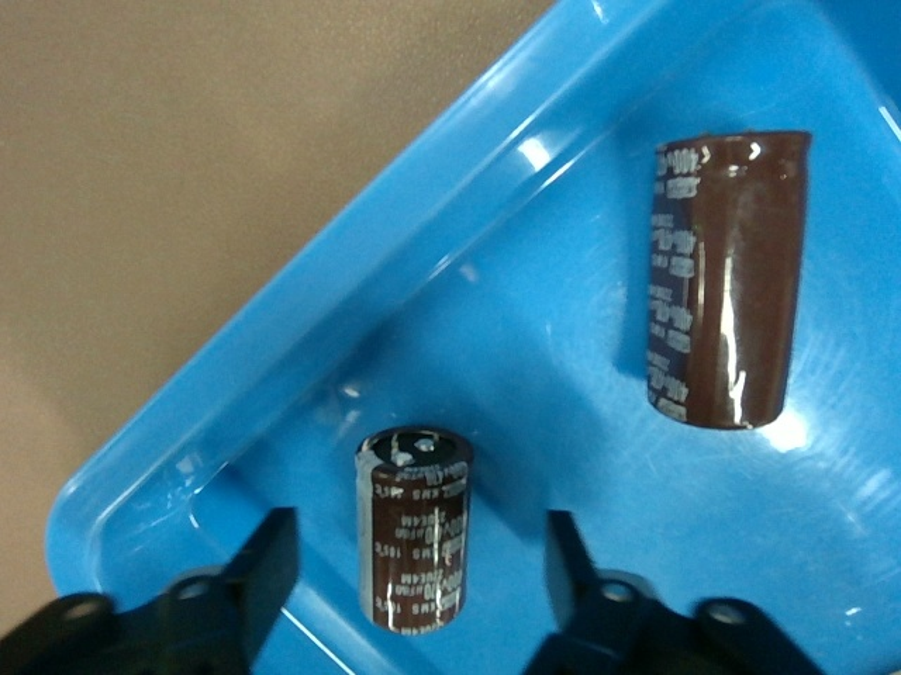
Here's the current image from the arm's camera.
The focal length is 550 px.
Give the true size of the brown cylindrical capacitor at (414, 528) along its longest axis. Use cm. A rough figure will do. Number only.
5
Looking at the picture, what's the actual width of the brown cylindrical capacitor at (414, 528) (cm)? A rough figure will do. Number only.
3
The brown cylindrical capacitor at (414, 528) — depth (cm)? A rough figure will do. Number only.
13
